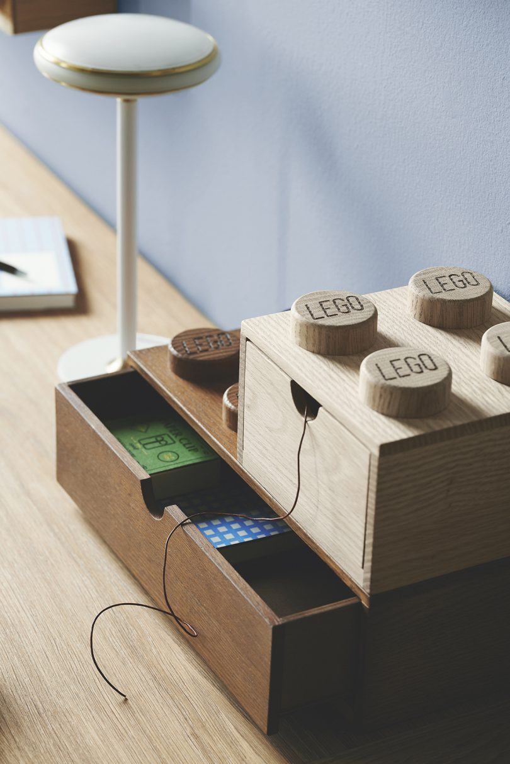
Tell me how far into the scene point (394, 170) sits, measured from the camera. Answer: Somewhere near 108.4 cm.
Tell me how far into the scene the green card in drawer sits, measured from the camera. Answer: Somewhere near 108.3 cm.
Tell me how far into the scene the blue checkered paper sits, measured from the camera. Answer: Somewhere near 102.4 cm.
Tell me how far into the scene the desk lamp sits, measured from the camera. Answer: Somewhere near 113.2 cm.
Tell me how far into the scene the wooden lego block storage box @ (209, 585) sits, measured from the camera. Answer: Somewhere near 94.8 cm.
Tell me how far into the scene point (492, 25) sits, measured from the camera. Answer: Somewhere near 97.6 cm.
the depth at point (492, 208)? Answer: Point (492, 208) sits about 100.3 cm away.
I'd like the distance from the camera to point (77, 266). Answer: About 147.5 cm from the camera.
